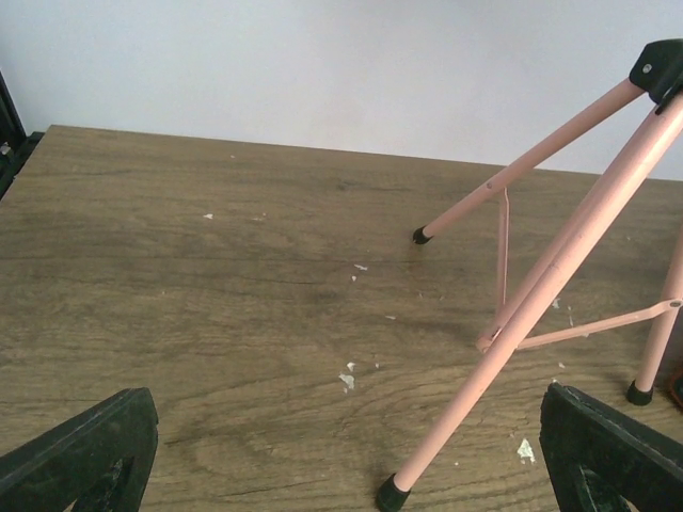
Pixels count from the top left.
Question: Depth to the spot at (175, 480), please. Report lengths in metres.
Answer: Roughly 0.293 metres from the viewpoint.

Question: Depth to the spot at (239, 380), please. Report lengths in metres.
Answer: Roughly 0.353 metres from the viewpoint.

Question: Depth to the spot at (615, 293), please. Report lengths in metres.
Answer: Roughly 0.520 metres from the viewpoint.

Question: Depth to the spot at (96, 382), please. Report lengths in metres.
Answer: Roughly 0.329 metres from the viewpoint.

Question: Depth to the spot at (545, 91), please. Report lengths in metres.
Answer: Roughly 0.606 metres from the viewpoint.

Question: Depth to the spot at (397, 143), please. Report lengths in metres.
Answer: Roughly 0.638 metres from the viewpoint.

